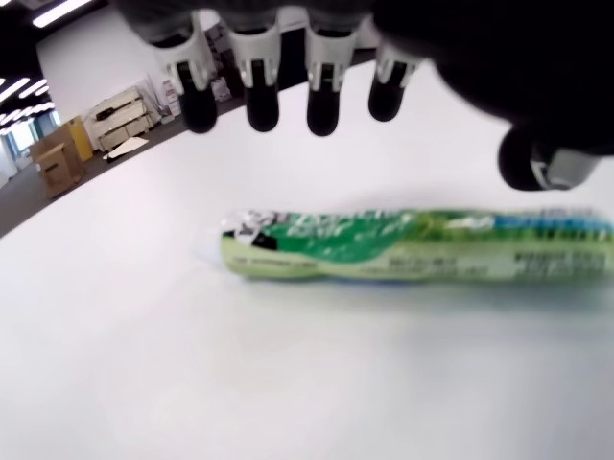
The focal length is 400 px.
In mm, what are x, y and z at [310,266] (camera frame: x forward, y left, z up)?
(133, -2, -12)

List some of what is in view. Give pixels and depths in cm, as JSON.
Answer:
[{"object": "tube", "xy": [402, 243], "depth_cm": 11.8}]

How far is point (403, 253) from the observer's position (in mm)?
118

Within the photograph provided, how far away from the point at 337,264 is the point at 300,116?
0.261 m

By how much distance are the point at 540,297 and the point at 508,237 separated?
2.2 cm

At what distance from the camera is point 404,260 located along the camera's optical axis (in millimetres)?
119

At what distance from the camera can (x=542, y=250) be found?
101 mm

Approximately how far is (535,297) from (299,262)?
7.8 cm

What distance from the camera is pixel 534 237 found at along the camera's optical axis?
10.2 centimetres

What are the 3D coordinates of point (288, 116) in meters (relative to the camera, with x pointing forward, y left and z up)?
(0.380, 0.016, 0.112)

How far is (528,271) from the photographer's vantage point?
0.104 m

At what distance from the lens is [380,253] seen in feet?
0.398

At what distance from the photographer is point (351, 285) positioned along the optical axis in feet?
0.452

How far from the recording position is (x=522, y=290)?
0.355ft
